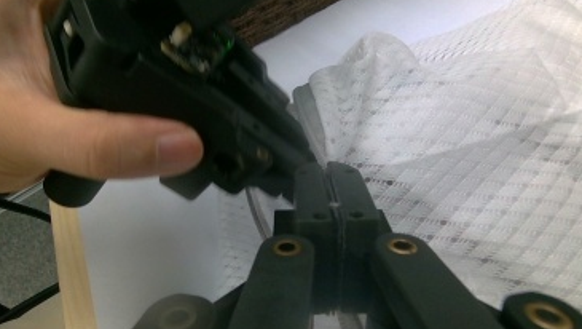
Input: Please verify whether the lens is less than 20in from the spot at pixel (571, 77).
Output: Yes.
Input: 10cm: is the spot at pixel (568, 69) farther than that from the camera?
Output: Yes.
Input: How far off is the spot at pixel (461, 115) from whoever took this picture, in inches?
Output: 8.4in.
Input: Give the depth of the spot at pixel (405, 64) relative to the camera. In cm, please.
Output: 23.5cm.
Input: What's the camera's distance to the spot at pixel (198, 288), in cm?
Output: 20.6cm.
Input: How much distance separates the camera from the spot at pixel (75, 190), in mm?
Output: 165mm.
